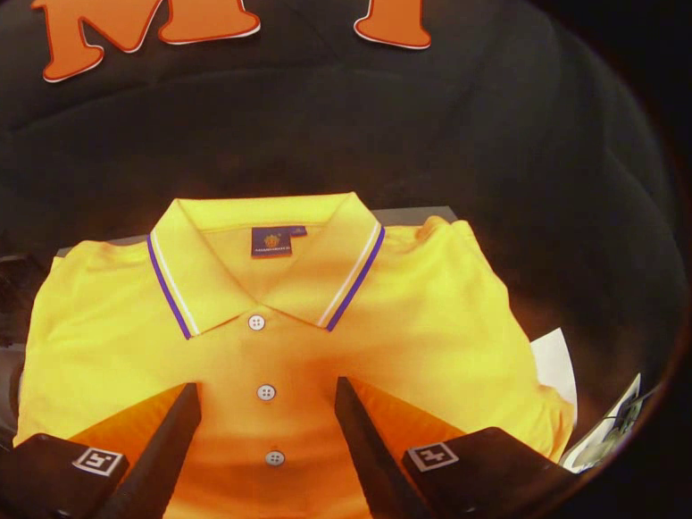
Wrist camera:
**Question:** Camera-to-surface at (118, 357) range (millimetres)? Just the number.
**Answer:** 125

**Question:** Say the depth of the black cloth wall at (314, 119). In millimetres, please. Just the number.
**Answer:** 485

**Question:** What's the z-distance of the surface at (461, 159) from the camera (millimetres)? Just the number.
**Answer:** 686

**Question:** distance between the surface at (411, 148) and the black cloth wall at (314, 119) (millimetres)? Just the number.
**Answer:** 241

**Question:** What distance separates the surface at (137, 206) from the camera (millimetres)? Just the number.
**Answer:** 496

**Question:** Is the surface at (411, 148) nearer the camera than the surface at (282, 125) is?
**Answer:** Nope.

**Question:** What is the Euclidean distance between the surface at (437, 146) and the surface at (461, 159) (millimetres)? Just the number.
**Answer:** 100

